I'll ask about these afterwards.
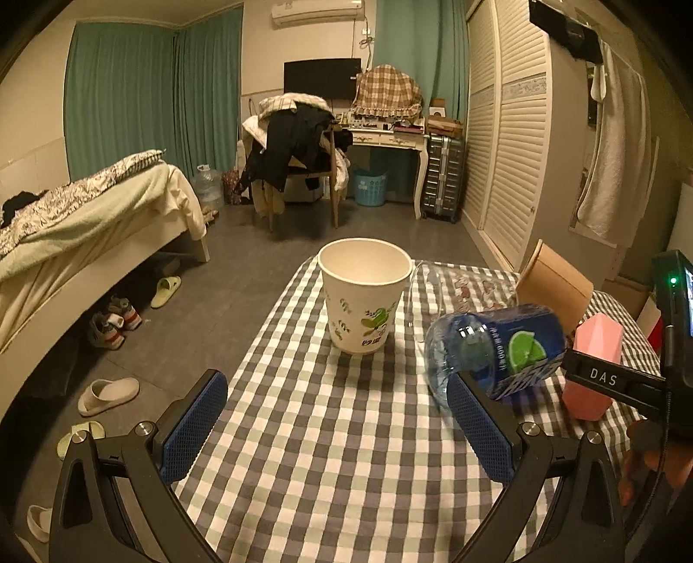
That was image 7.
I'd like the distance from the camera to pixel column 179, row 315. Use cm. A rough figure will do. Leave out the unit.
102
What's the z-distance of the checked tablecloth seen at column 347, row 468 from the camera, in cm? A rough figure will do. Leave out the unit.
14
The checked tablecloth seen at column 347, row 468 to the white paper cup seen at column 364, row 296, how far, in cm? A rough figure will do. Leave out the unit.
11
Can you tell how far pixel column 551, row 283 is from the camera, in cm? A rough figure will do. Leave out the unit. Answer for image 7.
21
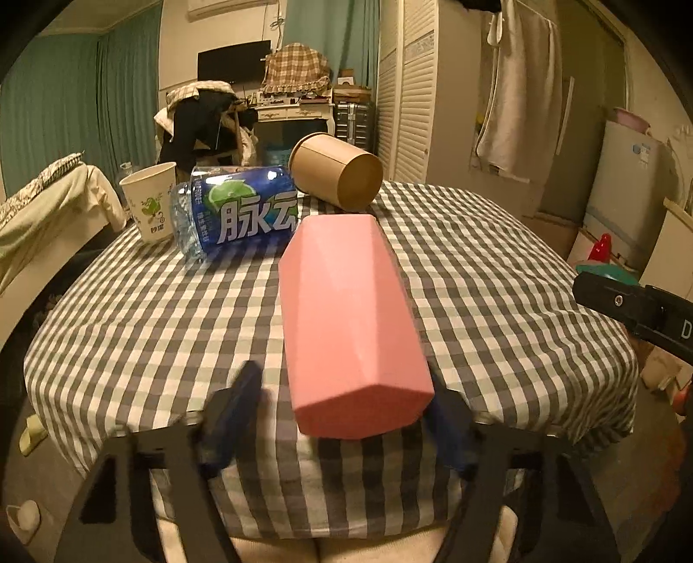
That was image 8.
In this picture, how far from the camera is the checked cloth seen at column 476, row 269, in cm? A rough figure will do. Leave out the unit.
21
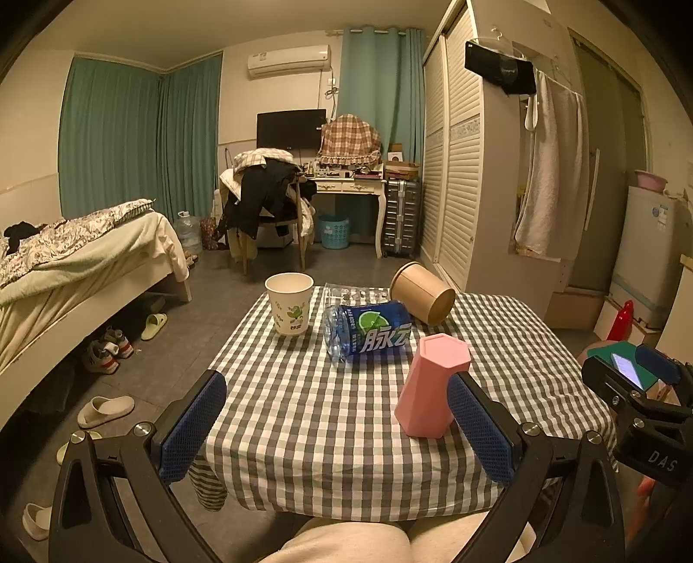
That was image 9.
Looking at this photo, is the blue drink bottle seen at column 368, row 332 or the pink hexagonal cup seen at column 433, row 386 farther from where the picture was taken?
blue drink bottle
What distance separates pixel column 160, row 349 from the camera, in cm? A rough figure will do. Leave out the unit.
108
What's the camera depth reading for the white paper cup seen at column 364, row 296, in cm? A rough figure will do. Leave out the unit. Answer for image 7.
18
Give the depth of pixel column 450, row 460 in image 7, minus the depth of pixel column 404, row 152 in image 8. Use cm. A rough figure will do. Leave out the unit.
-128
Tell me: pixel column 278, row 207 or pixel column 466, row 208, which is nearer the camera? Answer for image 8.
pixel column 278, row 207
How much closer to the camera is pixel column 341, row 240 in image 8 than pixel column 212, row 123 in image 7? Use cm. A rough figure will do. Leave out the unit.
220
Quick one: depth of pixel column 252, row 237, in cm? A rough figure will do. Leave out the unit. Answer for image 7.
168
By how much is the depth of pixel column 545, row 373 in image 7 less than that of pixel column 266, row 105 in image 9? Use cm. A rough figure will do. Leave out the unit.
205
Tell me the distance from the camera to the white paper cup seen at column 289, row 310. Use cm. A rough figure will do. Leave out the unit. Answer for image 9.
37
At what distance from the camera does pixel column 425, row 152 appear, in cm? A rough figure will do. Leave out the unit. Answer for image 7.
172
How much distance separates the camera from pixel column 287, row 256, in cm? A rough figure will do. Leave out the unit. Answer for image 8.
13
